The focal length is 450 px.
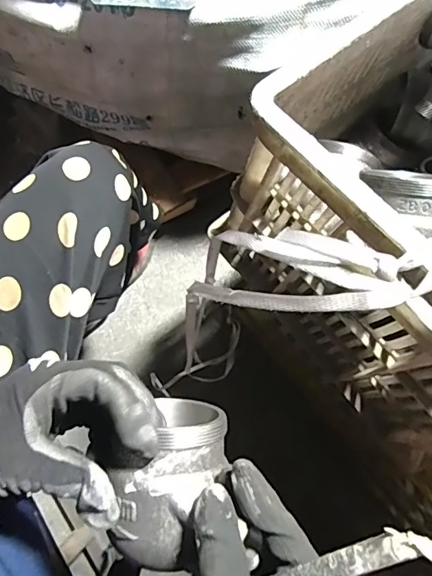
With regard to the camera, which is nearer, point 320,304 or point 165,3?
point 320,304

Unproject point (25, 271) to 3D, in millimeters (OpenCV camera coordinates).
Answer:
(-168, -17, 384)

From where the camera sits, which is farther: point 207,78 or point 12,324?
point 207,78

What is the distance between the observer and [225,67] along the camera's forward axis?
1.623 feet

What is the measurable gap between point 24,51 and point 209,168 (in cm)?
38.0

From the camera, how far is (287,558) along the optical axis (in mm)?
264

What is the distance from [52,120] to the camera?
727 millimetres

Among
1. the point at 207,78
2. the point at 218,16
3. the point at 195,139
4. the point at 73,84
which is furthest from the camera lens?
the point at 195,139

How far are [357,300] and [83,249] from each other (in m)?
0.242

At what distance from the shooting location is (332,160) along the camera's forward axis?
28.6 centimetres

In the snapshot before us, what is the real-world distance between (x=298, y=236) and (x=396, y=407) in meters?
0.234

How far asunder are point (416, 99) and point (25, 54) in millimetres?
475

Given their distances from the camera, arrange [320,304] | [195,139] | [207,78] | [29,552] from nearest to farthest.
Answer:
[320,304] → [29,552] → [207,78] → [195,139]

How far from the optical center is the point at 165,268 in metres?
0.852

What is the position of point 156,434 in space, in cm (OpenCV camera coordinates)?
(-3.8, 8.1, 28.9)

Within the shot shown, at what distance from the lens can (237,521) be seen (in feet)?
0.904

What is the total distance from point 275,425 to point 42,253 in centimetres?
63.0

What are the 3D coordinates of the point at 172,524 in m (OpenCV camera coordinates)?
(-0.028, 0.128, 0.291)

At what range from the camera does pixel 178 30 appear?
438mm

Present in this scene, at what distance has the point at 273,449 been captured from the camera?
2.941 feet

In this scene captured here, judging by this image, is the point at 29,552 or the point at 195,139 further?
the point at 195,139

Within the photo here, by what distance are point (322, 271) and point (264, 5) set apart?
345mm

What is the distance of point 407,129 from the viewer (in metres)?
0.474
